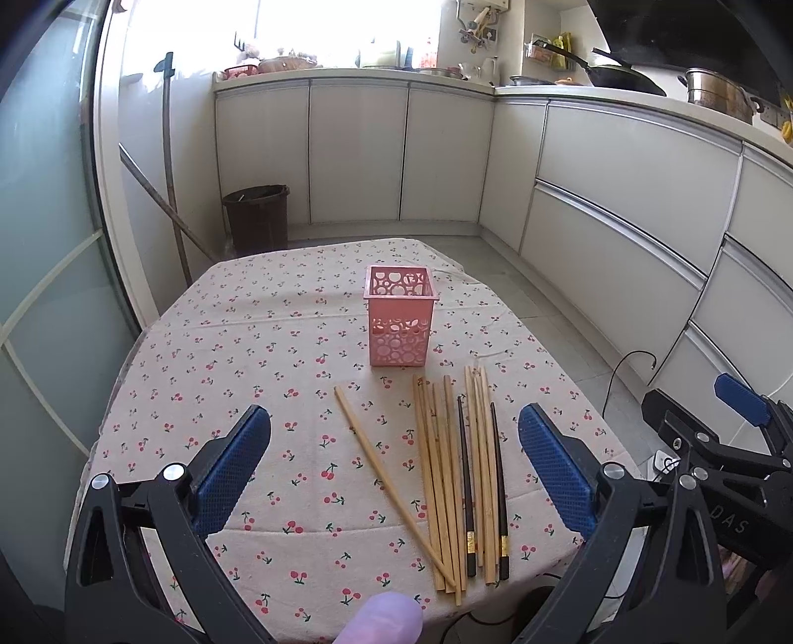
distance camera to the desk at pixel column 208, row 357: 35.6 cm
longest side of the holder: 12.3 cm
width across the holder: 7.0 cm
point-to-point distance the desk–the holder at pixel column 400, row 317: 26.5 cm
